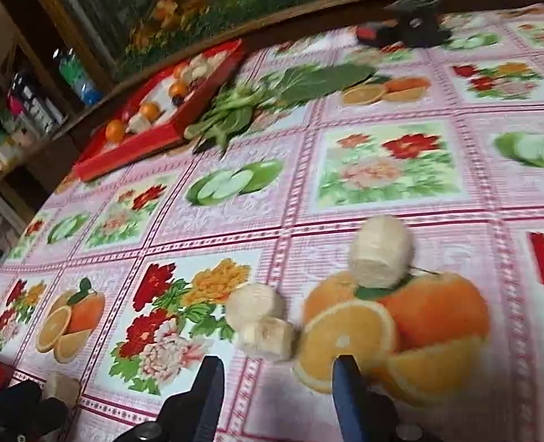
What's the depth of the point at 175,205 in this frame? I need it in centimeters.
roughly 28.3cm
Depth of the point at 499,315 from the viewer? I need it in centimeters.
roughly 12.1cm
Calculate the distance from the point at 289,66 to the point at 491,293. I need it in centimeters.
roughly 41.3cm
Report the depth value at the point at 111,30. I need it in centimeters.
roughly 119.0cm
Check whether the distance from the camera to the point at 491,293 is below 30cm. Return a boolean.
true
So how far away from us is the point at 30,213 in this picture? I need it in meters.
roughly 1.794m
